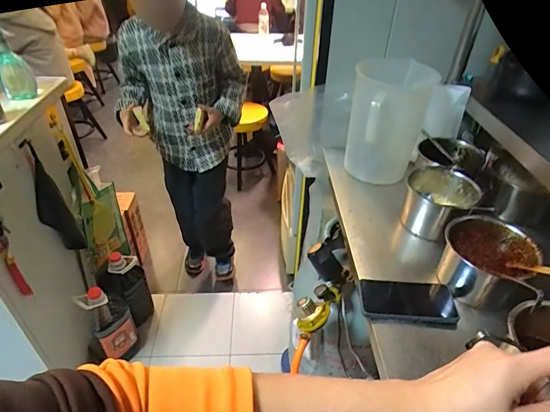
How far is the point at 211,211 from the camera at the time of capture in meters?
1.481

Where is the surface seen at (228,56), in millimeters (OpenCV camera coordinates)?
(-151, -491, 1231)

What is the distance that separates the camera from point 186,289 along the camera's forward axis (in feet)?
6.054

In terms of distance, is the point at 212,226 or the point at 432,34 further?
the point at 212,226

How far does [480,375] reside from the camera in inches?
10.43

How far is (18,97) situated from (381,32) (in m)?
0.968

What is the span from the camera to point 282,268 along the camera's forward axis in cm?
182.4

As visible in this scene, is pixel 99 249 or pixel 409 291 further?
pixel 99 249

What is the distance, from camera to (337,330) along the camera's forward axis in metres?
0.946

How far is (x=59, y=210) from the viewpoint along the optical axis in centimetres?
113.0

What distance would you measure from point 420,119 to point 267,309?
99.8 centimetres

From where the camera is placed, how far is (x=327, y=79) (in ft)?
3.566

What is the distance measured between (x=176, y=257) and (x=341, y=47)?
4.319ft

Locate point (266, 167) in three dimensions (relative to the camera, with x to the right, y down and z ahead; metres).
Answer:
(-0.059, -0.255, 2.468)

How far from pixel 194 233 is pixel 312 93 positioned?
0.784 m

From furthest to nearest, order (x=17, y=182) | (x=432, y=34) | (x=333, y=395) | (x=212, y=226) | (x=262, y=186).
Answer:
1. (x=262, y=186)
2. (x=212, y=226)
3. (x=432, y=34)
4. (x=17, y=182)
5. (x=333, y=395)

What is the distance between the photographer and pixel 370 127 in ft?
2.758

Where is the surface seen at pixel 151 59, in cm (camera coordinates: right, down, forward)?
(-39.3, -46.5, 119.4)

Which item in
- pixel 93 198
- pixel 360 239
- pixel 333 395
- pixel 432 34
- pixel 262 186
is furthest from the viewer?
pixel 262 186

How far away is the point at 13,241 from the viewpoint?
1007mm

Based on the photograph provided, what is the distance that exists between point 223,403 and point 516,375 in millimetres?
202

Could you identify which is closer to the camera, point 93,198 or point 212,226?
point 93,198

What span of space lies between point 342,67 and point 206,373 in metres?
0.975
